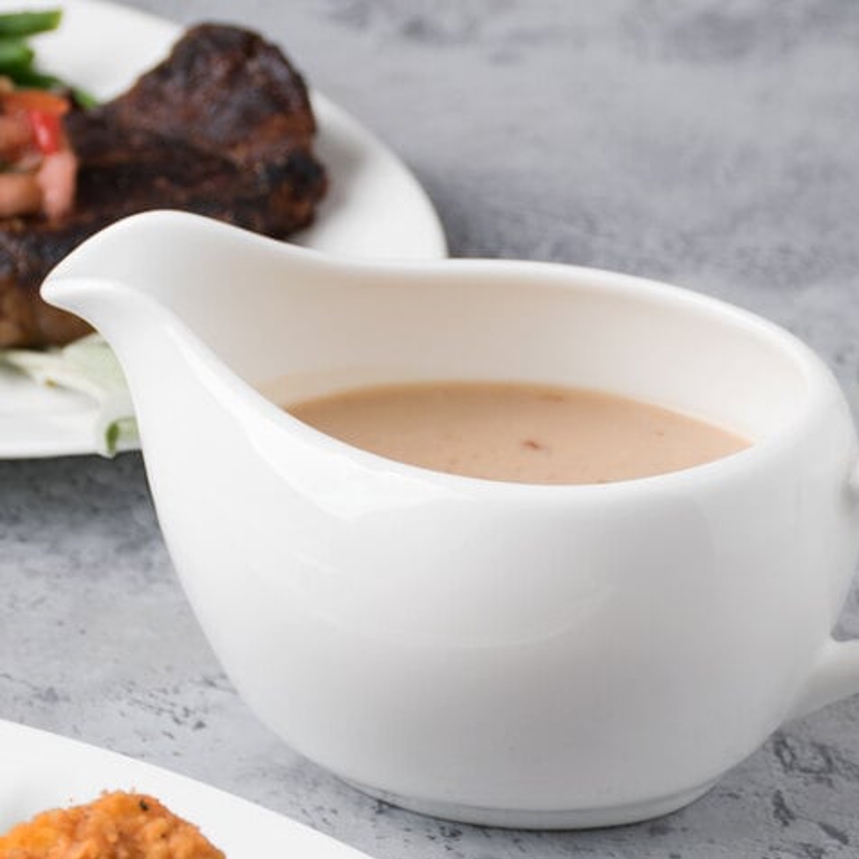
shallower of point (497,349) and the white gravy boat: the white gravy boat
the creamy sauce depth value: 0.59 m
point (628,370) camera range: 0.60 m
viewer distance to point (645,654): 0.53 m
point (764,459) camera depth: 0.53 m
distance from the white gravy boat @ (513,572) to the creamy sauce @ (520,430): 0.07 m
